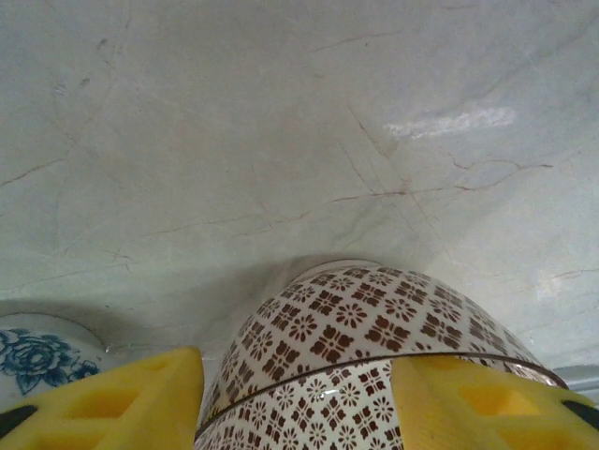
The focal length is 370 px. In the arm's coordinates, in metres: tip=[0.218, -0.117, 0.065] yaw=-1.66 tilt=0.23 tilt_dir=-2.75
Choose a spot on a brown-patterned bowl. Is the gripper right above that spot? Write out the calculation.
Brown-patterned bowl: at (345, 322)
Spot straight below the gripper: (280, 239)
Offset right in the picture ~ 0.012 m
Offset up in the picture ~ 0.015 m, after correcting for the viewing angle (in raw pixels, the point is below the landing spot)
Picture right, in the arm's axes = (cos(yaw), sin(yaw)) = (cos(-1.66), sin(-1.66)) = (-0.089, -0.996)
Picture up, in the arm's axes = (-sin(yaw), cos(yaw)) = (0.996, -0.089)
Move = offset right * picture right + offset up * picture up = 0.012 * (-0.089, -0.996) + 0.015 * (0.996, -0.089) = (0.014, -0.013) m
New position = tip + move = (0.218, -0.117) + (0.014, -0.013) = (0.232, -0.130) m
Distance to move = sqrt(0.014**2 + (-0.013)**2) = 0.019 m
Lined up (within 0.02 m)? 0.019 < 0.02, so yes
